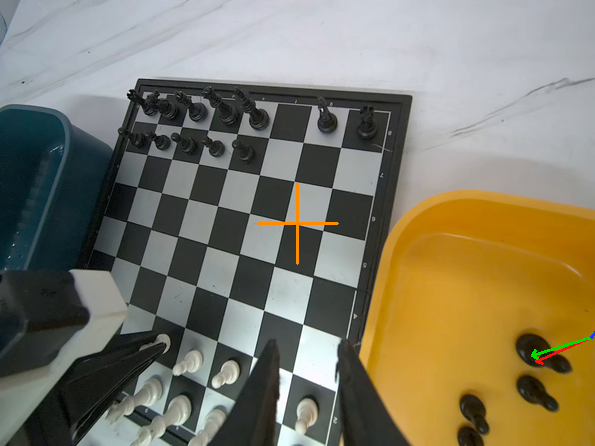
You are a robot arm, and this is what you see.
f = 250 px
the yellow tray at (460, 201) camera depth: 14.7cm
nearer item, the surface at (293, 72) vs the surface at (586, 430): the surface at (586, 430)
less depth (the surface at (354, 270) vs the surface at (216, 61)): the surface at (354, 270)
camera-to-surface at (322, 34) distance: 26.4cm
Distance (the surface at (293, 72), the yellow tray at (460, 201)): 21.3cm
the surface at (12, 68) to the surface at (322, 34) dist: 54.7cm
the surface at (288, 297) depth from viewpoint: 21.3cm
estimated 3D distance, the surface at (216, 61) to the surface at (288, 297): 27.6cm
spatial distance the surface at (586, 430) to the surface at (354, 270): 17.1cm
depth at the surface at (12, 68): 43.3cm
